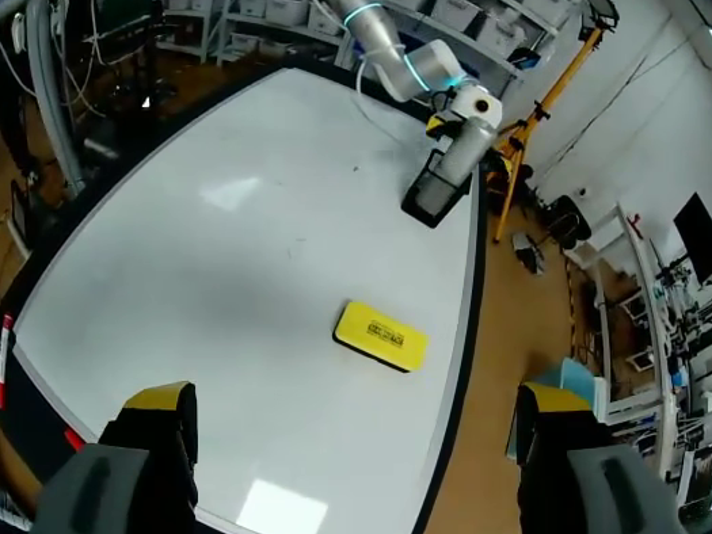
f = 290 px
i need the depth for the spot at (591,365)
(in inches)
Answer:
About 62.3 inches
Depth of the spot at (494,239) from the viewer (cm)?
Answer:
About 179.1 centimetres
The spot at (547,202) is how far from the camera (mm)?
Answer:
About 2373 millimetres
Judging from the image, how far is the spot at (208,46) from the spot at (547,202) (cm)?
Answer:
About 362.5 centimetres
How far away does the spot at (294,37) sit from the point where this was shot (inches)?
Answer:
About 64.1 inches
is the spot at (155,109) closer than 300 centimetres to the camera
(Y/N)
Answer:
Y
